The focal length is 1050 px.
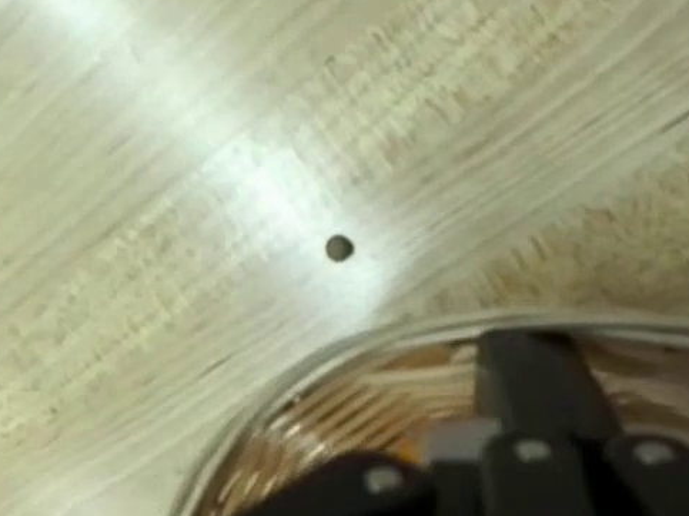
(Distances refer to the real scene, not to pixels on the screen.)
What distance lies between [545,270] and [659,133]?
0.035 meters

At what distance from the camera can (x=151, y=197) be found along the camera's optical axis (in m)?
0.247

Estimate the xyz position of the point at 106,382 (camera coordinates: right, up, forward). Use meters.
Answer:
(-0.062, -0.032, 0.270)

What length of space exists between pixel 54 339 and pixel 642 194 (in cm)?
15.6

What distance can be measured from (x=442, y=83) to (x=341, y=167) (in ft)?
0.096

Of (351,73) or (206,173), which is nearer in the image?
(351,73)

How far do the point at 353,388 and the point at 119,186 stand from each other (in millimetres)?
79

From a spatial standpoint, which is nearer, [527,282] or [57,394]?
[527,282]

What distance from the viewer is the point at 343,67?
21.7 cm

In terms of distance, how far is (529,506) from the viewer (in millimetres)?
113

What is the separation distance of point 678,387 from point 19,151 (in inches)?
6.45

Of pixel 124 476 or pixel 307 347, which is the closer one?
pixel 307 347

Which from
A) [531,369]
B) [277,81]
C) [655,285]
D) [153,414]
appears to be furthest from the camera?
[153,414]

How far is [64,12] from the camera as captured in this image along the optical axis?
0.791 ft

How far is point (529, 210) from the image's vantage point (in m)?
0.209

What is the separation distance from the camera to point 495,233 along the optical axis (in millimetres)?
214

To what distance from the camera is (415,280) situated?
22.4cm

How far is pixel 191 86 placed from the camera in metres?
0.233

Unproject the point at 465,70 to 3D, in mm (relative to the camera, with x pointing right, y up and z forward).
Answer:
(24, 37, 206)

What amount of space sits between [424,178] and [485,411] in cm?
7.0

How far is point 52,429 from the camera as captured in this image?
0.283 metres

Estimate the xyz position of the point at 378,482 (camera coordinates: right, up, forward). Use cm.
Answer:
(0.4, -2.5, 11.6)

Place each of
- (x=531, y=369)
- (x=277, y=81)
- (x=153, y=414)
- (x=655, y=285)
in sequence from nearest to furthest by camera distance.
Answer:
(x=531, y=369)
(x=655, y=285)
(x=277, y=81)
(x=153, y=414)
